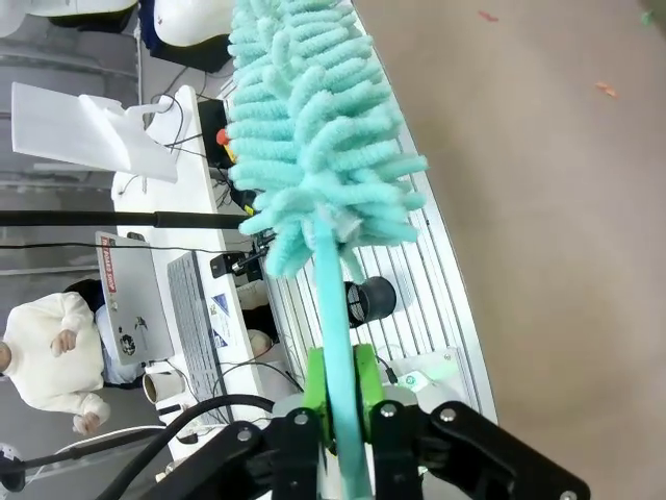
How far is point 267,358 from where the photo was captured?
0.795 metres

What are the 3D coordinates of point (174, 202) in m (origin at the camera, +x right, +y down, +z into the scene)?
(-0.366, -0.141, 0.853)

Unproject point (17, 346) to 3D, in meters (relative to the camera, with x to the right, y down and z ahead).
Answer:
(-1.111, 0.303, 1.008)

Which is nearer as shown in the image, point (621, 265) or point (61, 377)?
point (621, 265)

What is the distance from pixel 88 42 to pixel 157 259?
105.35 inches

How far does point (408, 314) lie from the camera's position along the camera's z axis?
0.578 metres

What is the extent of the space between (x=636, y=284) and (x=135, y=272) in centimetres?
97.0

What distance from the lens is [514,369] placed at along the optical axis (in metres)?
0.451

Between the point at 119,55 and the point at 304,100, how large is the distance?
3342 millimetres

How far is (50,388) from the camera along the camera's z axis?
1063mm

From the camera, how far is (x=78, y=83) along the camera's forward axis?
89.37 inches

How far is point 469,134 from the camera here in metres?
0.483

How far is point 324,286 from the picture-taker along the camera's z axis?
5.20 inches

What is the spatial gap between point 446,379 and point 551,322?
18.4cm

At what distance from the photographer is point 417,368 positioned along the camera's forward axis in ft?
1.869

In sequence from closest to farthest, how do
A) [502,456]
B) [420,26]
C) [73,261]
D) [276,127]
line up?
1. [502,456]
2. [276,127]
3. [420,26]
4. [73,261]

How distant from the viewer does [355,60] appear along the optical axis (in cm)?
13.1

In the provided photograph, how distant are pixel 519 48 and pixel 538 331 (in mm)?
376

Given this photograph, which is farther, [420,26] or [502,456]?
[420,26]

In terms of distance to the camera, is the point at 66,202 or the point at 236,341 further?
the point at 66,202

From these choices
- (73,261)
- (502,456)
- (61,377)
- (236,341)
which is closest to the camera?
(502,456)

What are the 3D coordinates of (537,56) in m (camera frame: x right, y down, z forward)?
(0.275, -0.268, 0.392)

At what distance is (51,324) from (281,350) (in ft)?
3.085
